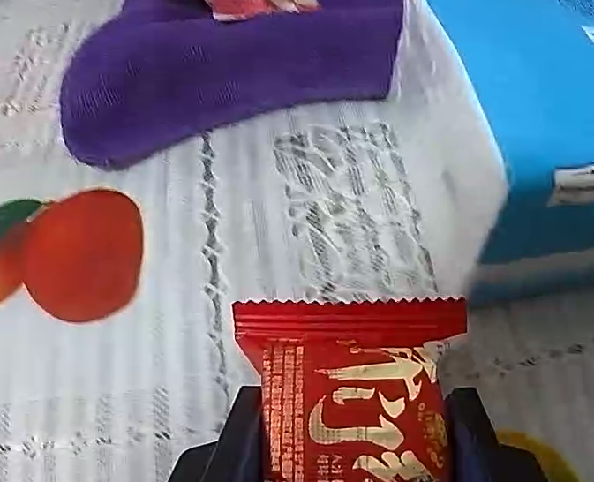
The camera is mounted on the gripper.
- nearer to lens (the purple cloth at pixel [235, 67] / the spot at pixel [518, 347]): the spot at pixel [518, 347]
- the spot at pixel [401, 480]-the spot at pixel [135, 456] closer to camera: the spot at pixel [401, 480]
- the red snack packet at pixel [354, 447] distance from the spot at pixel [518, 347]: 6.0 cm
- the spot at pixel [446, 142] camera depth: 12.9 cm
- sensor-to-red snack packet at pixel [354, 447] distance: 9.8 cm
- the purple cloth at pixel [235, 67] → the spot at pixel [272, 163] length: 3.5 cm
